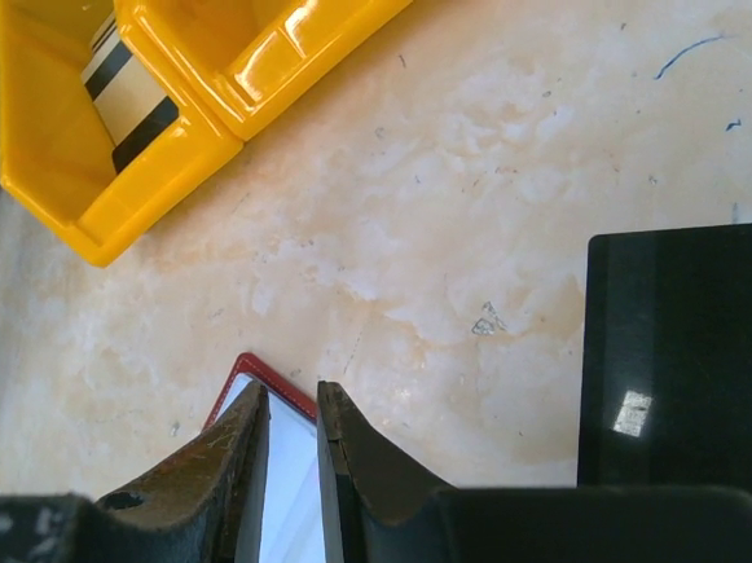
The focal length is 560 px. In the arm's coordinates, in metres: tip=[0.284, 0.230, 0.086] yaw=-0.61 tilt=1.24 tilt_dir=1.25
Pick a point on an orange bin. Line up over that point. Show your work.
Orange bin: pixel (234, 55)
Spot straight below the gripper: (424, 412)
Offset right in the picture ≈ -0.065 m
Offset up in the picture ≈ 0.161 m
Picture right, in the arm's axes = (cos(yaw), sin(yaw)) = (cos(-0.61), sin(-0.61)) = (0.820, -0.573)
Picture up, in the arm's axes = (-sin(yaw), cos(yaw)) = (0.573, 0.820)
Move = offset right × picture right + offset up × picture up = -0.065 × (0.820, -0.573) + 0.161 × (0.573, 0.820) = (0.039, 0.169) m
Target = tip + move = (0.284, 0.230) + (0.039, 0.169) = (0.323, 0.399) m
Distance to move = √(0.039² + 0.169²) = 0.173 m
Already lined up (within 0.02 m)? 0.173 ≥ 0.02, so no
